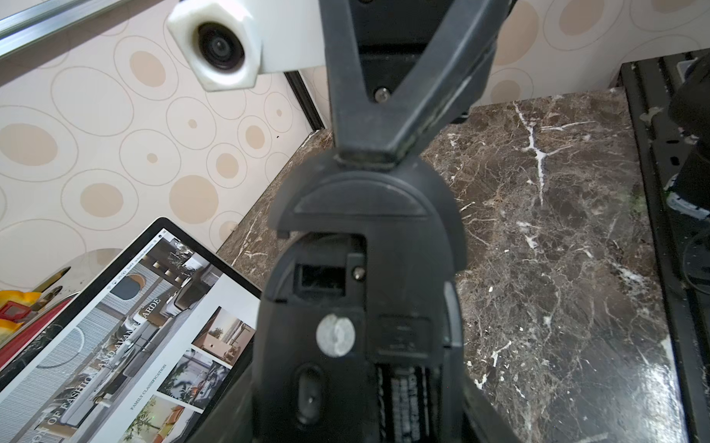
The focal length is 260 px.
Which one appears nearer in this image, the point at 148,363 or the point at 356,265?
the point at 356,265

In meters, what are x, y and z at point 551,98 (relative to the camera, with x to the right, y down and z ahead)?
(0.362, -0.212, 0.482)

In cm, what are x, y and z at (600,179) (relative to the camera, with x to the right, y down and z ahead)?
(32.5, -5.2, 34.5)

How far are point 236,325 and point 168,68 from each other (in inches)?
20.32

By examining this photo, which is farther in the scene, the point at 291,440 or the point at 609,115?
the point at 609,115

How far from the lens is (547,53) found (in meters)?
0.50

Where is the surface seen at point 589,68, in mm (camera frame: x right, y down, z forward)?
(437, -268, 488)

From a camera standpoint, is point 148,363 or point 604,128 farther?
point 604,128

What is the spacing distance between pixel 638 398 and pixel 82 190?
2.511ft

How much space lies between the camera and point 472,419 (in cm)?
6.5

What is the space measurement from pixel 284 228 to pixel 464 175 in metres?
0.43

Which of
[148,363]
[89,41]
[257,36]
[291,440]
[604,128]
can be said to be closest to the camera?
[291,440]

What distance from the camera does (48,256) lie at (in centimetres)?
41.8

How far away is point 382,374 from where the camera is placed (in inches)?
2.61

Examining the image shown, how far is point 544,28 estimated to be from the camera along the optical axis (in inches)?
18.91

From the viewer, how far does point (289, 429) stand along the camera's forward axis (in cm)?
6.7

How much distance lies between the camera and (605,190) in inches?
13.11

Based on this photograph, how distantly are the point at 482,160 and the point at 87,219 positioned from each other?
69.9 cm

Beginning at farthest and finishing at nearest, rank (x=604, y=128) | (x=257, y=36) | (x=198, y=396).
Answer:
1. (x=604, y=128)
2. (x=198, y=396)
3. (x=257, y=36)

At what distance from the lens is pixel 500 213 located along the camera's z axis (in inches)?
14.60

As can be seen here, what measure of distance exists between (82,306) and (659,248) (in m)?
0.59

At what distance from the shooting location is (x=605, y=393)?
221 millimetres

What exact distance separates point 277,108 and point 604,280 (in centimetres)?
77.4
